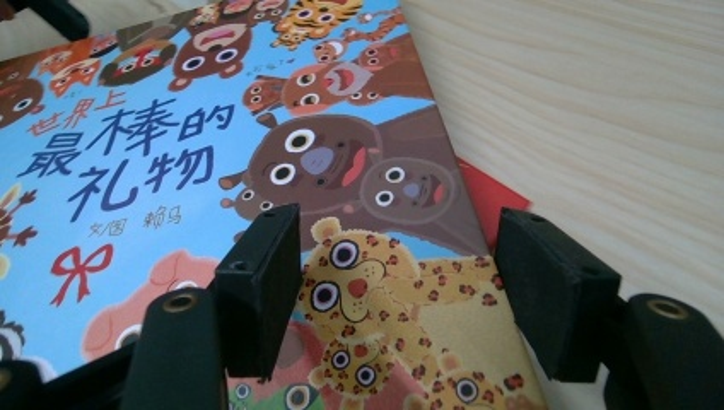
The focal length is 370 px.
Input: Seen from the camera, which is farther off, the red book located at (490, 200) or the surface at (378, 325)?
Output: red book located at (490, 200)
